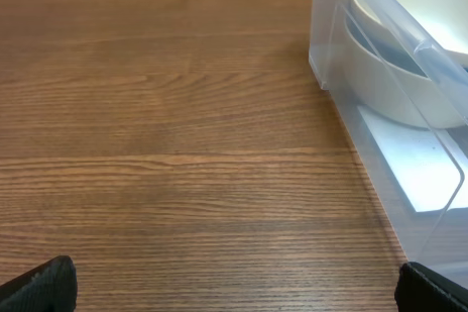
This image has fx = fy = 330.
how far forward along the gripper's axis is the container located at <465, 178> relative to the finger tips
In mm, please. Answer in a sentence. The approach-axis offset between the TCP and the container located at <465, 178> is 163 mm.
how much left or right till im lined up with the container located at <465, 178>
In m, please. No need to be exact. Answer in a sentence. The left-right offset of the container located at <465, 178> with respect to the end effector is 0.19 m to the right.
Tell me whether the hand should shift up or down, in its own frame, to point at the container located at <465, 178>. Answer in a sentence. For pointing at the container located at <465, 178>, the required vertical shift in the gripper's own frame is down.
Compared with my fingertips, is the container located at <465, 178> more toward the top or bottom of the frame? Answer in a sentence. The container located at <465, 178> is closer to the top edge than the fingertips.
